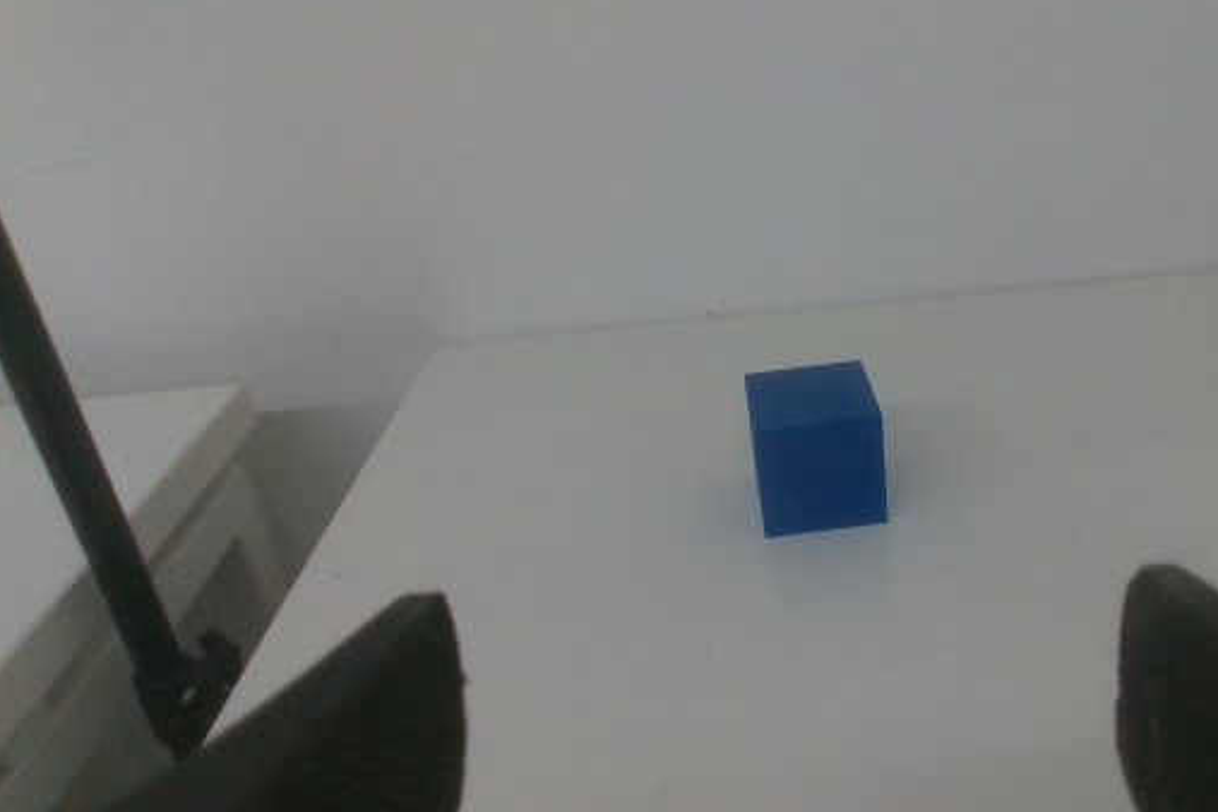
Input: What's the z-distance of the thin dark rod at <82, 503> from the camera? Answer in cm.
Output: 41.0 centimeters
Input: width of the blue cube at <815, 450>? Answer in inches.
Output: 1.9 inches
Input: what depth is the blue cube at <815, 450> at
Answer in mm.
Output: 419 millimeters
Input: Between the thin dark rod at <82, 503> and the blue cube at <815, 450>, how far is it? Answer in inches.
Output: 10.9 inches
